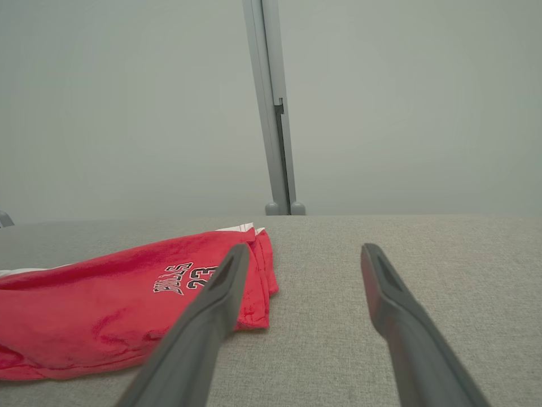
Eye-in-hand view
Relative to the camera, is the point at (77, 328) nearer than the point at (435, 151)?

Yes.

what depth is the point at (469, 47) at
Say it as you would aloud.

Fifty-three centimetres.

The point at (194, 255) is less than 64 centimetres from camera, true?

Yes.

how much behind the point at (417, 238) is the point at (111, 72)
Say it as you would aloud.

Forty centimetres.

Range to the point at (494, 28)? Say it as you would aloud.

Fifty centimetres.

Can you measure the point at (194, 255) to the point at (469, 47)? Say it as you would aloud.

Sixty-four centimetres.

